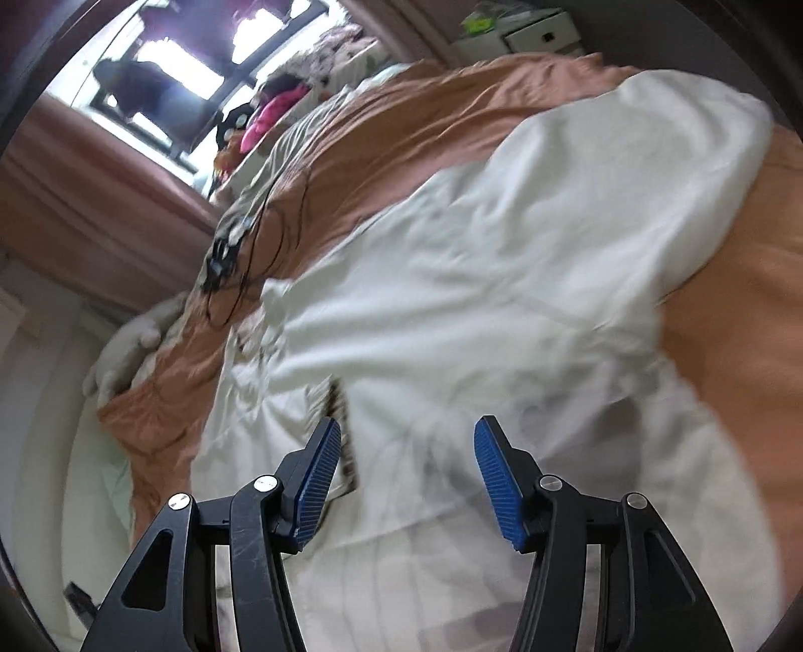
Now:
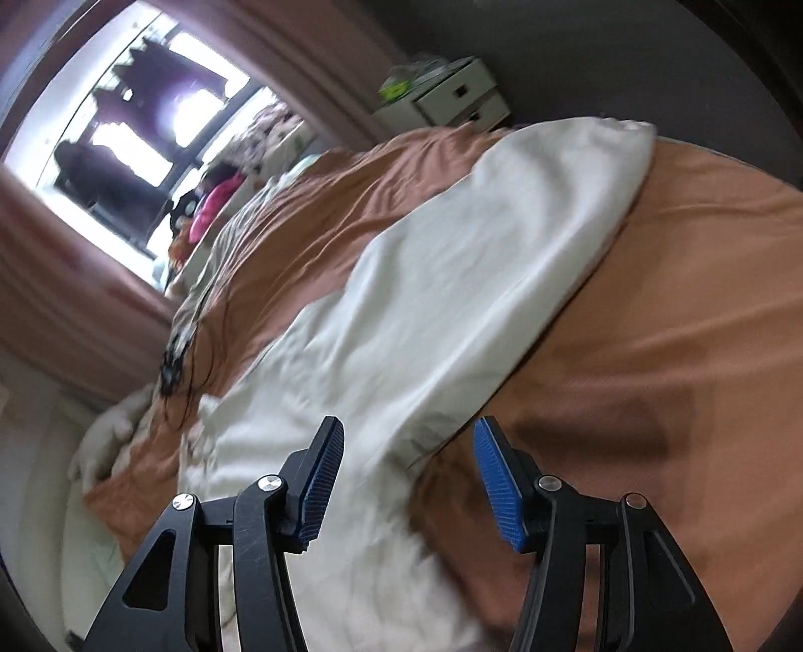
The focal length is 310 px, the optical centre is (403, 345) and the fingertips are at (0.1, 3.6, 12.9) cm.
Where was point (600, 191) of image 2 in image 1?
[743, 133]
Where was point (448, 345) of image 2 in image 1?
[657, 205]
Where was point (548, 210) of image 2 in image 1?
[706, 132]
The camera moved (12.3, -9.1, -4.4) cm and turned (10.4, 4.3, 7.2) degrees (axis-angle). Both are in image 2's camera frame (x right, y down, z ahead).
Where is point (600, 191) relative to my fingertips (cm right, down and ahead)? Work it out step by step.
Same point in image 1: (743, 133)
Lens distortion: too large to triangulate
Depth ≈ 18.7 cm
Right of the camera ≈ 15.7 cm
Down from the camera ≈ -12.3 cm
Offset = (right, down, depth) - fingertips = (15.7, -12.3, 18.7) - (0.1, 3.6, 12.9) = (15.6, -15.9, 5.8) cm
Would closing now pinch that exact spot? no
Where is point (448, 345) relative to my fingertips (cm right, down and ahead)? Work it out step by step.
Same point in image 1: (657, 205)
Lens distortion: too large to triangulate
Depth ≈ 21.7 cm
Right of the camera = (x - centre x) × depth / focal length = (448 - 403) × 21.7 / 310 = 3.1 cm
Down from the camera = (y - centre y) × depth / focal length = (345 - 345) × 21.7 / 310 = 0.0 cm
Offset = (right, down, depth) - fingertips = (3.1, 0.0, 21.7) - (0.1, 3.6, 12.9) = (3.0, -3.6, 8.8) cm
Would closing now pinch that exact spot? no
